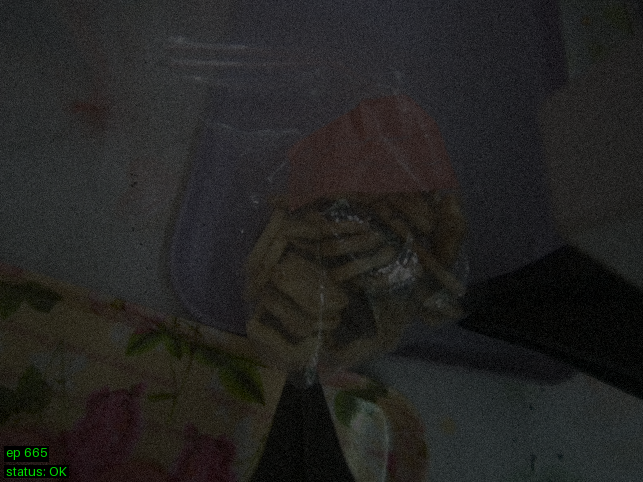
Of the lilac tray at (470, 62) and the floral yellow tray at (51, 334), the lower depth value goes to the floral yellow tray.
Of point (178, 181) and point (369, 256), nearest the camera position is point (369, 256).
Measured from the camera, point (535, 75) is 7.9 inches away.
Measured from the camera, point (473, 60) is 7.7 inches away.
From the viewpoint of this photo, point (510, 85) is 7.7 inches away.
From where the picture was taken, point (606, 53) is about 8.7 inches away.
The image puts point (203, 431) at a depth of 4.9 inches.
